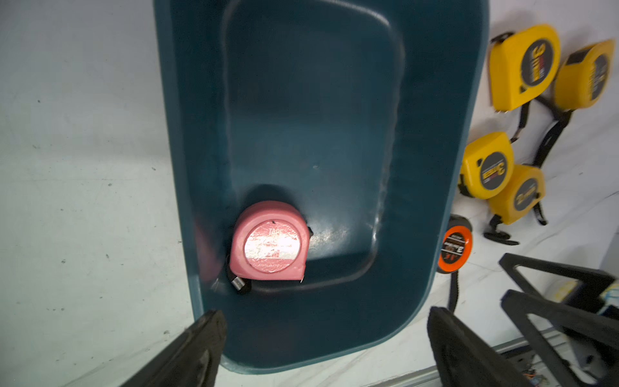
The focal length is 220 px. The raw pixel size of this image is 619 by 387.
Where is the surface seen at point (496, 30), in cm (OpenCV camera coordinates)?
(15.8, -13.6, 19.3)

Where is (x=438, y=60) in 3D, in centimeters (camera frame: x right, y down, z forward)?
(8.2, -8.5, 14.7)

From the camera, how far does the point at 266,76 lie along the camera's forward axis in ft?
0.487

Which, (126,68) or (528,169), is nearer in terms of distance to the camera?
(126,68)

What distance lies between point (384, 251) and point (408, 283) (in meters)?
0.034

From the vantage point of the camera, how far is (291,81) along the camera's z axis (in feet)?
0.505

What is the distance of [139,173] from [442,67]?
213mm

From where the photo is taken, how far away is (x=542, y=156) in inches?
9.98

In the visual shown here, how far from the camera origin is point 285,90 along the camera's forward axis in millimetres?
154

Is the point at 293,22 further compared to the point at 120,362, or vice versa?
the point at 120,362

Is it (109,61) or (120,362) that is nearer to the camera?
(109,61)

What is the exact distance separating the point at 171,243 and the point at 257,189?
75 mm

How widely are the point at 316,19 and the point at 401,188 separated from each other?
133 millimetres

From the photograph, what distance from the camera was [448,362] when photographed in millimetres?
75

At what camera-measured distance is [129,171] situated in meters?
0.142

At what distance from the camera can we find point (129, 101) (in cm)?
13.2

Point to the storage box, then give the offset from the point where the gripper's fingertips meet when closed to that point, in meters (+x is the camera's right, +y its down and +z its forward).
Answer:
(446,133), offset (0.086, -0.088, 0.050)

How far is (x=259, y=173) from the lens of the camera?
16.6 cm
